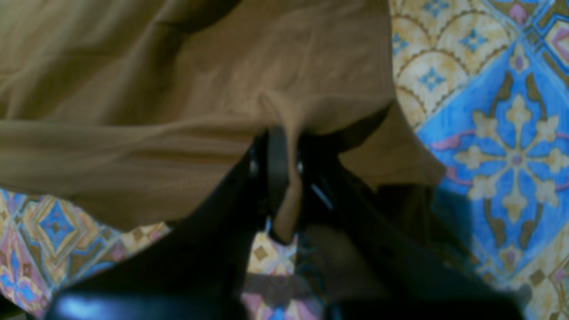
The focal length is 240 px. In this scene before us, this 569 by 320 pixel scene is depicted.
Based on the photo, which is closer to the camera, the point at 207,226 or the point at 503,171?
the point at 207,226

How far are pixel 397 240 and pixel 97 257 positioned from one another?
0.24 m

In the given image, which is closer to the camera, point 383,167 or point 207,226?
point 207,226

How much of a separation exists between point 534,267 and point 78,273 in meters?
0.32

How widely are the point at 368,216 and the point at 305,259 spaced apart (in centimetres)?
8.8

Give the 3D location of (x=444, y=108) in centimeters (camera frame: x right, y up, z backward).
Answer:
(9.0, 2.9, -13.6)

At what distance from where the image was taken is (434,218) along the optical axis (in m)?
0.13

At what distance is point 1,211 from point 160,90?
0.22m

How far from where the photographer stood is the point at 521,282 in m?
0.13

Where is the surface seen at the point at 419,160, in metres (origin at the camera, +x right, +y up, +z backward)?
(0.073, 0.000, -0.131)

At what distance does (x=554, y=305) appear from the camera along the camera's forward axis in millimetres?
124

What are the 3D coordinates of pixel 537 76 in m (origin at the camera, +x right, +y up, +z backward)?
(0.135, 0.045, -0.127)

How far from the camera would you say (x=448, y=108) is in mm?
136

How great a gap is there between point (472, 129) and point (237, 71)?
5.62 inches

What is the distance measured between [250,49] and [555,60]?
0.555ft

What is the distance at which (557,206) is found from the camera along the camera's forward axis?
12.5cm

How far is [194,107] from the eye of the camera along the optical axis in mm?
166

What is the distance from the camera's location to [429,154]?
134 mm

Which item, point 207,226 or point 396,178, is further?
point 396,178

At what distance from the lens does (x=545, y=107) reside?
0.415 feet

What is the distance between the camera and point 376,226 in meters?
0.06
